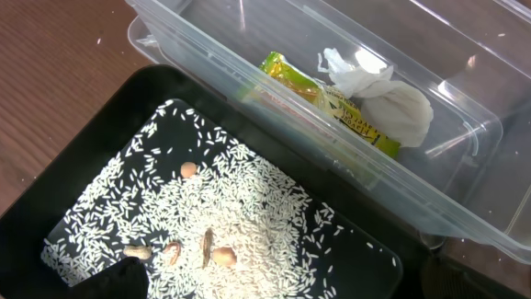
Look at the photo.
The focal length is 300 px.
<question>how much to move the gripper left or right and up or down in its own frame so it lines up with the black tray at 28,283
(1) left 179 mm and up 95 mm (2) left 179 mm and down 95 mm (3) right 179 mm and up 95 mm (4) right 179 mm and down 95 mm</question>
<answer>2</answer>
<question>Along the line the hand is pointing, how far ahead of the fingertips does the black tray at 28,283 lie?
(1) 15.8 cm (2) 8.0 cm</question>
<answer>2</answer>
